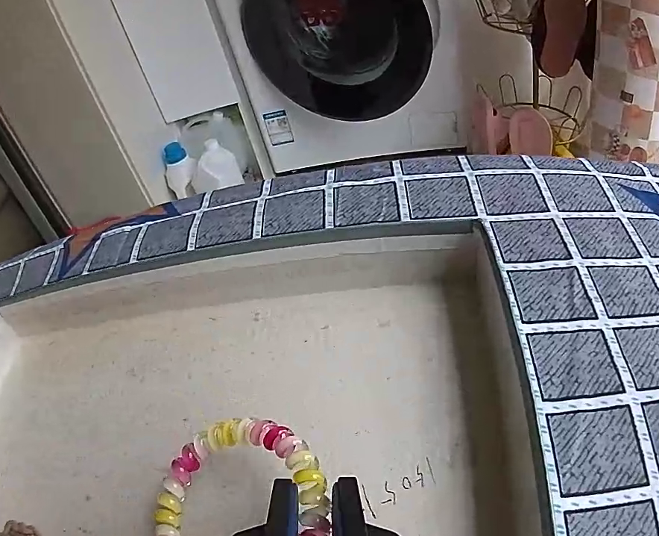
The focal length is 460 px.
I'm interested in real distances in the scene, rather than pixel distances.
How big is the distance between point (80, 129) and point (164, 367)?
3.119 ft

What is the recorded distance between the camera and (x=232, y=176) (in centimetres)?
126.7

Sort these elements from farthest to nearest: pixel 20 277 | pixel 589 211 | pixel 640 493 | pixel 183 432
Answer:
1. pixel 20 277
2. pixel 589 211
3. pixel 183 432
4. pixel 640 493

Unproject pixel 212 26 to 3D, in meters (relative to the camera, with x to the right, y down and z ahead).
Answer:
(-0.297, -0.671, 1.094)

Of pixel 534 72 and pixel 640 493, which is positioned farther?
pixel 534 72

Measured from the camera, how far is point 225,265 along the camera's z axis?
21.4cm

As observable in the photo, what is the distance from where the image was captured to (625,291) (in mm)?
189

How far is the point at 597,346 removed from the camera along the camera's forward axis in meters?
0.17

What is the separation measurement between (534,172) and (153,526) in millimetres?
278

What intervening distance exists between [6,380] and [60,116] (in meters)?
0.89

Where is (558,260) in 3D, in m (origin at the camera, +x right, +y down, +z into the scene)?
(0.114, -0.009, 0.211)

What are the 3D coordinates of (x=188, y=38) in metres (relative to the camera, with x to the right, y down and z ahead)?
(-0.365, -0.653, 1.114)

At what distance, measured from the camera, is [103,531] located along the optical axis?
145 mm

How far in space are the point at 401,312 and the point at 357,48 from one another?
98.3 centimetres

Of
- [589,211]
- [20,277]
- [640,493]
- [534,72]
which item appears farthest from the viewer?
[534,72]

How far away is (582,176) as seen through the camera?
255 mm

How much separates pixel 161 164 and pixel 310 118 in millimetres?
433

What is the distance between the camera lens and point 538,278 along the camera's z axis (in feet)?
0.67

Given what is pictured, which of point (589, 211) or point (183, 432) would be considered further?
point (589, 211)

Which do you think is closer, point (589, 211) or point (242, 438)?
point (242, 438)

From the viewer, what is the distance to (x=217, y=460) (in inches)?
6.34

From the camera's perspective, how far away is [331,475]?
0.15m

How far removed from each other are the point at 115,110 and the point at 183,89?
0.28 m
